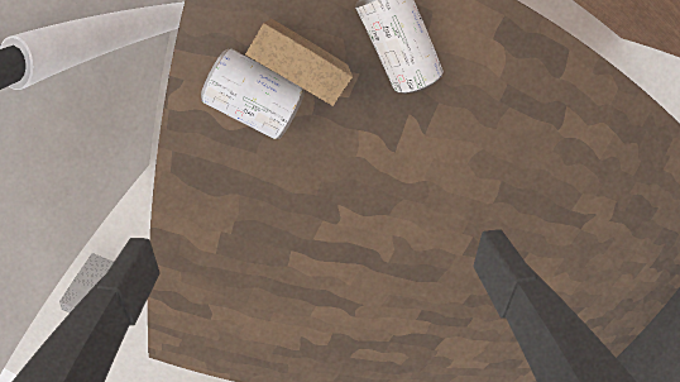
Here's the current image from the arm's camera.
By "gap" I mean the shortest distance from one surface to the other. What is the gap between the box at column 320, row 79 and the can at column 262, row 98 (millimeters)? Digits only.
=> 7
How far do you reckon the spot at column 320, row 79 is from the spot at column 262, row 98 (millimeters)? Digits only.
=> 69
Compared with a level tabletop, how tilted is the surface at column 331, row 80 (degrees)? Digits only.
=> 0
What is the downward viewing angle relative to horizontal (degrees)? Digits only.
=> 59
